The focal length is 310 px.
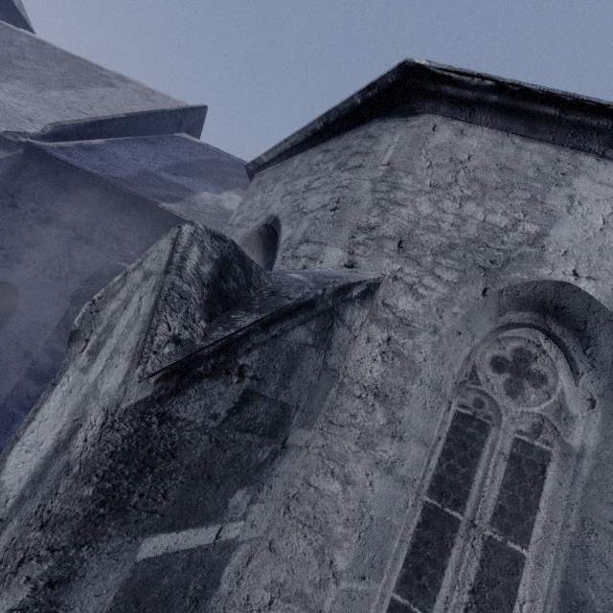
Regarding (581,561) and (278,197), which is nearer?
(581,561)

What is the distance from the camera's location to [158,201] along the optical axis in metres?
7.11

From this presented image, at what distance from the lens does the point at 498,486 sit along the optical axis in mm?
1957

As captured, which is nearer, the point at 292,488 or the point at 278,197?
the point at 292,488

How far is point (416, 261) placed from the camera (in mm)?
2197

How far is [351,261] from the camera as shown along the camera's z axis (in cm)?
227

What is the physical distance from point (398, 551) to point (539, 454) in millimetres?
1092

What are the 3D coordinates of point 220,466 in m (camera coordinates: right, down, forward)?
(-0.37, 0.70, 1.34)

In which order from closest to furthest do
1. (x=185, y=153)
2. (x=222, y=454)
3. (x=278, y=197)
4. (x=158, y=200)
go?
(x=222, y=454) → (x=278, y=197) → (x=158, y=200) → (x=185, y=153)

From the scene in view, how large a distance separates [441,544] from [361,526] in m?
0.60

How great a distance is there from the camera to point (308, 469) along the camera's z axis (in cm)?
185

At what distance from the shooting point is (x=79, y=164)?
730 centimetres

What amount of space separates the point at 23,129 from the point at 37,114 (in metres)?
1.37

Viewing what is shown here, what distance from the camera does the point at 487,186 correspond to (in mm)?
2328

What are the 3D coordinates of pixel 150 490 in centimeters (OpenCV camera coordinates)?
(-55, 66, 109)

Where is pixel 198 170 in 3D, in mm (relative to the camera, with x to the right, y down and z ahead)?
(-3458, -4349, 9836)

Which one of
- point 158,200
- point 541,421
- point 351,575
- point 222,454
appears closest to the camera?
point 222,454

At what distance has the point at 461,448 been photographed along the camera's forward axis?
2.06 metres

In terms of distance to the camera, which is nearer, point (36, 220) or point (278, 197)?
point (278, 197)

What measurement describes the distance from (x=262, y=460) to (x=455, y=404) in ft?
4.58

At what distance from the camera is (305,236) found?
2.63 meters

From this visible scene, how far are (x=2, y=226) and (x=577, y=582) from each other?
10.9 m

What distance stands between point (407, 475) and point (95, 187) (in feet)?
30.0
